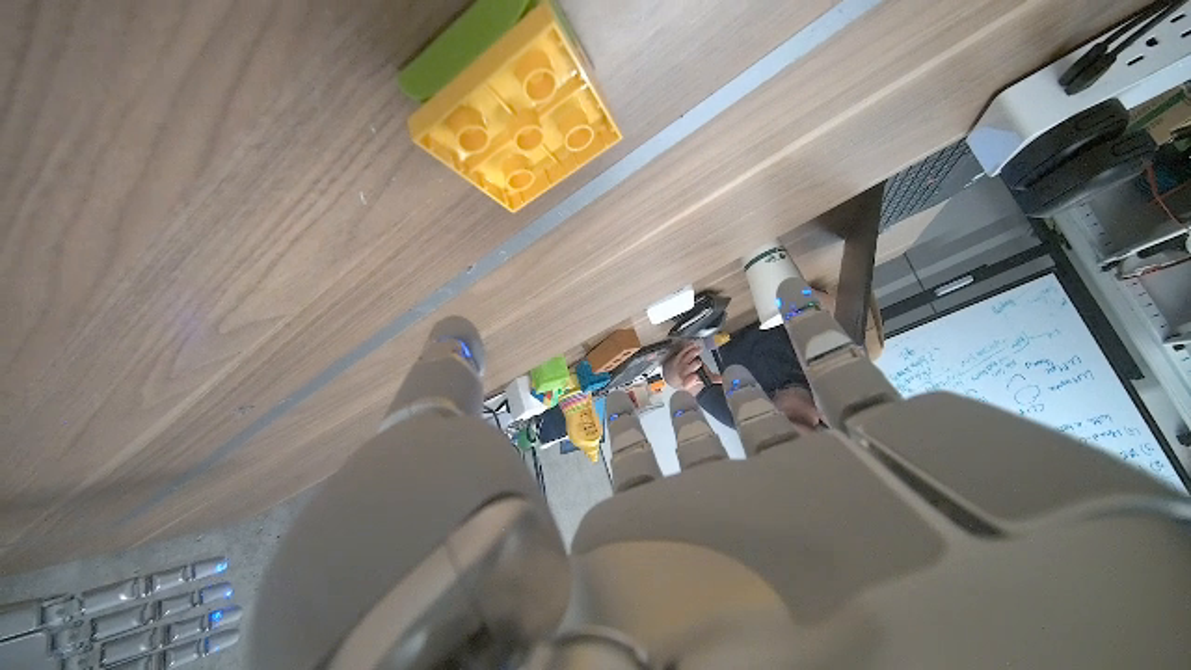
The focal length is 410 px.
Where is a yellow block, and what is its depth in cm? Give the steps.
Location: (514, 123)
Edge pixels: (449, 166), (584, 68)
Size in the image = sqrt((584 - 449)^2 + (166 - 68)^2) = 167 px
True size ≈ 6.5 cm
Distance from the camera = focal length * true size / size in the image = 410 * 6.5 / 167 = 16.0 cm
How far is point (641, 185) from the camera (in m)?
0.29
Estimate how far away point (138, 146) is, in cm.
15.3
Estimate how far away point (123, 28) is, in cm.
12.3
